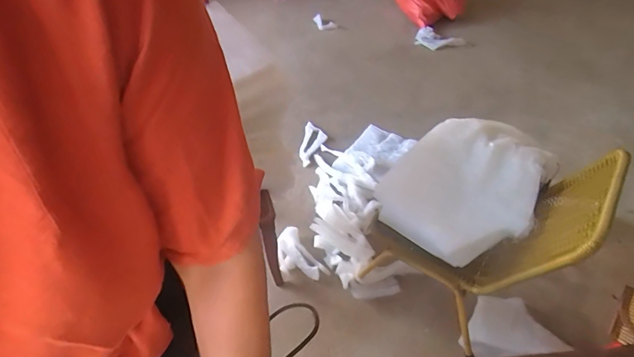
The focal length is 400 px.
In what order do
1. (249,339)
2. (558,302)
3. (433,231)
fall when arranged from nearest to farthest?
1. (249,339)
2. (433,231)
3. (558,302)

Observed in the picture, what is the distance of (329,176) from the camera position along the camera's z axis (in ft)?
5.366

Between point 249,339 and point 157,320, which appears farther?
point 157,320

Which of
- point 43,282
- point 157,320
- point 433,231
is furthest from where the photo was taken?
point 433,231

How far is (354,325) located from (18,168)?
1.188 metres

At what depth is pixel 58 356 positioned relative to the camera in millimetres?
246

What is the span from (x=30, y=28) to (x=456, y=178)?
3.247 feet

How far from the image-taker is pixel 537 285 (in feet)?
4.249

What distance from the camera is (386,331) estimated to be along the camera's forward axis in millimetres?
1230

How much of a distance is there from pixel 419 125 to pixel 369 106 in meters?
0.281

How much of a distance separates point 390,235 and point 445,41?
4.889 feet

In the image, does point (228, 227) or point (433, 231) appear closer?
point (228, 227)

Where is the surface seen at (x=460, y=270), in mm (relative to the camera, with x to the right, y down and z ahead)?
(359, 231, 1006)

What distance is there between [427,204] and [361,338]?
1.593 ft

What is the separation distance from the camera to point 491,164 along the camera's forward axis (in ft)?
3.377

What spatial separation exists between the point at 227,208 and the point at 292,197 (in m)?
1.334

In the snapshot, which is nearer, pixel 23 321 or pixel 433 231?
pixel 23 321

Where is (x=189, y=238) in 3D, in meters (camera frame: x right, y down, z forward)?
(-0.092, 0.043, 0.289)

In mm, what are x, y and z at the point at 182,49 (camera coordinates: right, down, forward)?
(-71, -68, 211)

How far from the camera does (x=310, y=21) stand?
244.3cm

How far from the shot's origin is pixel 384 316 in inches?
49.83

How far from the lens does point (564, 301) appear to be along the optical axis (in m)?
1.237

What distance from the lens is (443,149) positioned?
1066 mm
